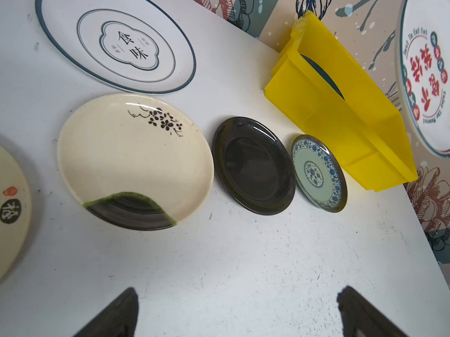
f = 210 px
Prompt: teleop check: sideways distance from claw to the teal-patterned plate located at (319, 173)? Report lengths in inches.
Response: Probably 6.6 in to the right.

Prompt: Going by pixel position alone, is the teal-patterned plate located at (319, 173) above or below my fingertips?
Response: The teal-patterned plate located at (319, 173) appears above the fingertips in the picture.

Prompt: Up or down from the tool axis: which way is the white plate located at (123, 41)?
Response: Shift up.

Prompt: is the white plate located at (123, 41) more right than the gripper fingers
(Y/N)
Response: N.

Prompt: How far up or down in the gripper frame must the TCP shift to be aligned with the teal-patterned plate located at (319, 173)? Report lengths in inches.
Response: It's 3.4 in down.

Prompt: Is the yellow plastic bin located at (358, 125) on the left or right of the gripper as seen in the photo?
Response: From what I can see, right.

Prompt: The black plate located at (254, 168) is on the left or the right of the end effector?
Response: Should be right.

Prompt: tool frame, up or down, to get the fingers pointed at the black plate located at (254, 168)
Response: It's down.

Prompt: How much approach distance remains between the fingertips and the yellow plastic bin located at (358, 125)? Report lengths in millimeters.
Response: Close to 311 mm.

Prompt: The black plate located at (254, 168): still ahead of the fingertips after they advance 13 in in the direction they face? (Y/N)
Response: N.

